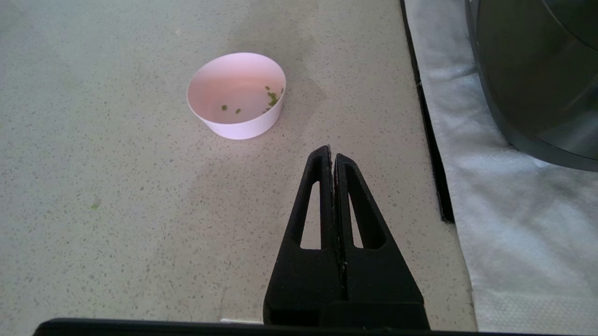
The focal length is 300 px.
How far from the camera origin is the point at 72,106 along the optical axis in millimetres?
411

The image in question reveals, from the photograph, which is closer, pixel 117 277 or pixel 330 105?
pixel 117 277

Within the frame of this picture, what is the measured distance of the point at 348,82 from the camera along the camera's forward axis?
42.3 cm

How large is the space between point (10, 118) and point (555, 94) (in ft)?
2.045

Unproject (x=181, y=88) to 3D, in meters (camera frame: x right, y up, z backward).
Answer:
(-0.165, 0.120, -0.421)

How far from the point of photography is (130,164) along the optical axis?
36.0 cm

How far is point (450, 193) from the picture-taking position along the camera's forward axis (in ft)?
1.048

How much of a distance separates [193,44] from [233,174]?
0.255 metres

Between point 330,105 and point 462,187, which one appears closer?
point 462,187

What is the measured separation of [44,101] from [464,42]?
1.969 ft

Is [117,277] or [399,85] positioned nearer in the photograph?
[117,277]

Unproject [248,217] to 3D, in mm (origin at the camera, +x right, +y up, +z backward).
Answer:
(-54, -46, -322)

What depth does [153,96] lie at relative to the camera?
1.359 feet

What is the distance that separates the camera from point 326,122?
387mm

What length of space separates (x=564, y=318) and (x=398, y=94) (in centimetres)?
29.1

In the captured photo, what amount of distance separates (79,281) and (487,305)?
0.388 metres

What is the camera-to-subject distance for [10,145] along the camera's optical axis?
1.256ft

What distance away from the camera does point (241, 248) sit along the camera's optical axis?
306mm

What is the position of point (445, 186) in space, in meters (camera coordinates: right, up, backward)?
(0.159, -0.013, -0.330)

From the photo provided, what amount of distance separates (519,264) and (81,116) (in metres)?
0.536

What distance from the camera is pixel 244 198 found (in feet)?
1.092
